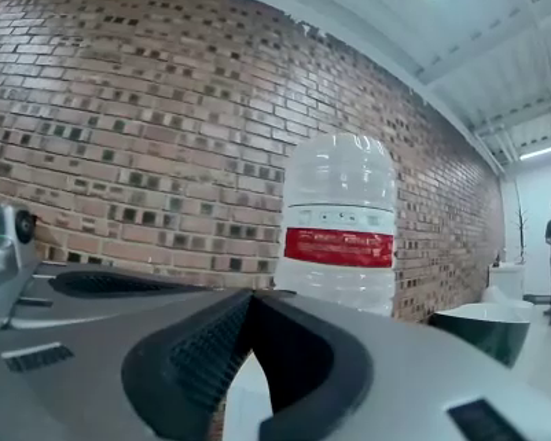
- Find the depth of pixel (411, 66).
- 160 centimeters.
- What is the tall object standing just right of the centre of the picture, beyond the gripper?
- A large plastic water bottle
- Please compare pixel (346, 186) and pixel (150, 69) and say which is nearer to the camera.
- Pixel (346, 186) sits closer.
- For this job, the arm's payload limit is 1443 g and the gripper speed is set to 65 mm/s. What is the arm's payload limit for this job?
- 1443 g
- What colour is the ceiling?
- White
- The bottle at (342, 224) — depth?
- The camera is 33 centimeters from the bottle at (342, 224).
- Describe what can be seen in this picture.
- A gripper with dark, ridged fingers is in the foreground, and a large clear plastic water bottle with a red band stands just beyond it. Behind is a brick wall with scattered dark bricks. On the right, the room opens up to a white ceiling, a dark green container with a pale inside, and a thin bare-looking branch in the background.
